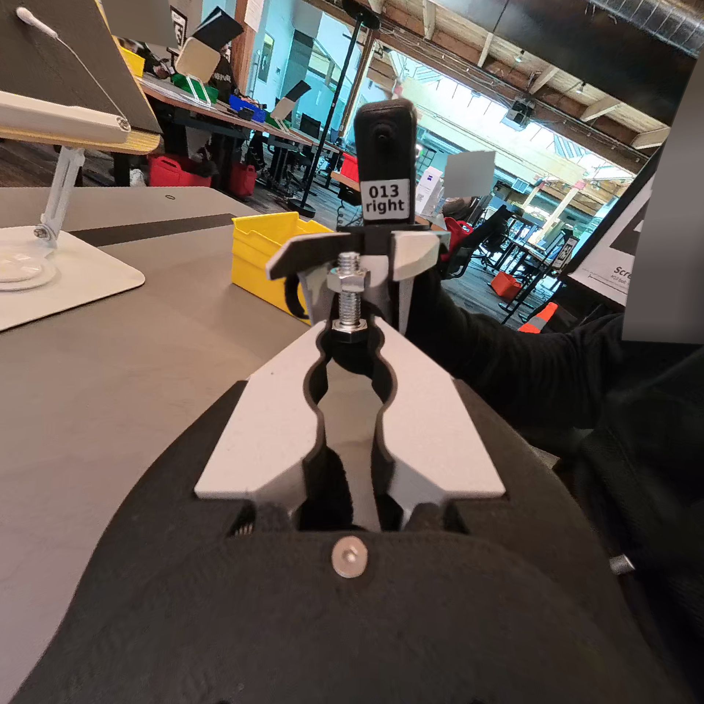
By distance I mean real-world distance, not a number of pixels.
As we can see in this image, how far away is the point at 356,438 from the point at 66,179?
0.43 m

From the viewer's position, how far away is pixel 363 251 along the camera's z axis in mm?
222

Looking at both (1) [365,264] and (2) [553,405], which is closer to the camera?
(1) [365,264]

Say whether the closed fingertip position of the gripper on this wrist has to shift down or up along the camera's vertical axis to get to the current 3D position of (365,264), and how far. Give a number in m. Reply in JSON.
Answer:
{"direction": "up", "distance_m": 0.047}

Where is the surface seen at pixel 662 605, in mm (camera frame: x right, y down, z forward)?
(192, 157, 183)

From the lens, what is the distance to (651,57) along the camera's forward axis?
276.1 cm

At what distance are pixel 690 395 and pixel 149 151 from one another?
0.60 m

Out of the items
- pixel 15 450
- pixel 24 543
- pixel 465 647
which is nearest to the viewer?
pixel 465 647

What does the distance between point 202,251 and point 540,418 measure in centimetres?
59.2

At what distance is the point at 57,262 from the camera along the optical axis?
362 millimetres

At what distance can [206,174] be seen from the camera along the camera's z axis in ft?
7.95

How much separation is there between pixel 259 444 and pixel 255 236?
0.42m

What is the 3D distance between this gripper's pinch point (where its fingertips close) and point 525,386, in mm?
277

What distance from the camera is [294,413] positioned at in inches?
3.23

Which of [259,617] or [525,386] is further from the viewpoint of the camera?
[525,386]

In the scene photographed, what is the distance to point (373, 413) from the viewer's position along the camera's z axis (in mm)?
385

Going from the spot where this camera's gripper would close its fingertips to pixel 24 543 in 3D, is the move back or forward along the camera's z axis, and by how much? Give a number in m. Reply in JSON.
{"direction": "forward", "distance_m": 0.025}

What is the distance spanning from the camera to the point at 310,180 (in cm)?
351.0

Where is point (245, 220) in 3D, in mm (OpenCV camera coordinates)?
(-163, -202, 454)

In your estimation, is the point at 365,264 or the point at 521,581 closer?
the point at 521,581

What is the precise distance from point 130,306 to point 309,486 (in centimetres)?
39.7

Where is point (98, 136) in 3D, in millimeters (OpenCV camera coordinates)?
(-251, -213, 292)

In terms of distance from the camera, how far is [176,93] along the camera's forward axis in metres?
2.02

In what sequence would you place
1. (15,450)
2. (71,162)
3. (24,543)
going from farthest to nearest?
(71,162), (15,450), (24,543)

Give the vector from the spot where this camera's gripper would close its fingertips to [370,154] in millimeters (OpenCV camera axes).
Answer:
(14, -133, 71)

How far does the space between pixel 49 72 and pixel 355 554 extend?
1.473 ft

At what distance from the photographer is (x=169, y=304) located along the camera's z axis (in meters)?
0.39
